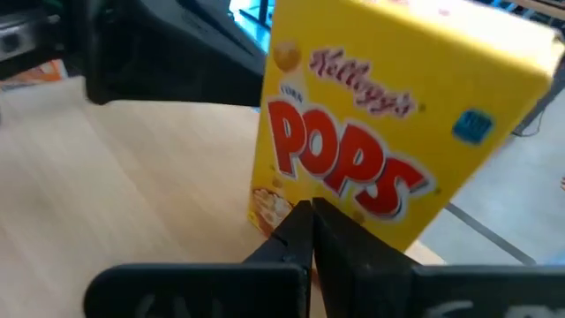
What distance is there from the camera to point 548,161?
209.7cm

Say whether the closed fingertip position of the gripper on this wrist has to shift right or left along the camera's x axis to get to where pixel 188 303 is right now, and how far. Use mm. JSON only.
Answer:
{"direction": "left", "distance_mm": 23}

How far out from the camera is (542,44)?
0.06 meters

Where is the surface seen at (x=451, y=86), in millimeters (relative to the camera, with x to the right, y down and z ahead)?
(35, -16, 60)

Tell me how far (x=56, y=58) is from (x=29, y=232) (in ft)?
0.29

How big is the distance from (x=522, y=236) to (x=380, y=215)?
1.94 meters

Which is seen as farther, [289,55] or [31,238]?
[31,238]

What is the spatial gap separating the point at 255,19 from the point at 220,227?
328.8 cm

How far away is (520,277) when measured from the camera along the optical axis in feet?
0.11

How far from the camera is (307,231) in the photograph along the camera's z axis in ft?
0.24

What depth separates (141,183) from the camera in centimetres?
16.6

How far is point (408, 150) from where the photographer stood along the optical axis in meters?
0.07

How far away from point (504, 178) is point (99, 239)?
2.30m

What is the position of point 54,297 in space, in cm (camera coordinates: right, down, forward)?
(-9.7, 5.7, 11.8)

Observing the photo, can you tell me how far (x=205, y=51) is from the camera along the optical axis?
0.353 ft

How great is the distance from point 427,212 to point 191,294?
0.07m

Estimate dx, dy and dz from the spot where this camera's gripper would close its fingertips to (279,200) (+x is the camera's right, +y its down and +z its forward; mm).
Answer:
(-14, -1, 13)

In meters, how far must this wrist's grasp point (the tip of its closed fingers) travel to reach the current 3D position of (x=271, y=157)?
0.03

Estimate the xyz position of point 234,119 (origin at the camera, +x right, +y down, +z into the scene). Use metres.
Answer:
(-0.041, -0.031, 0.221)

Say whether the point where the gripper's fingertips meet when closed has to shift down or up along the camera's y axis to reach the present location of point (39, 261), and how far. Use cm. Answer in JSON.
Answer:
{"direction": "down", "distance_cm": 2.7}

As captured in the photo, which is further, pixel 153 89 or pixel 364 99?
pixel 153 89

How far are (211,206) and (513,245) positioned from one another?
1.84m

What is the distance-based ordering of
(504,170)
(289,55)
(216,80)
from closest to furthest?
(289,55) → (216,80) → (504,170)

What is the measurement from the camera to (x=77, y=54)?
10.0 cm

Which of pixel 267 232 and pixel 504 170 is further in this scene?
pixel 504 170

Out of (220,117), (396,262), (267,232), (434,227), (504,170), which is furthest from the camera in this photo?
(504,170)

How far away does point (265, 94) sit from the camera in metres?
0.10
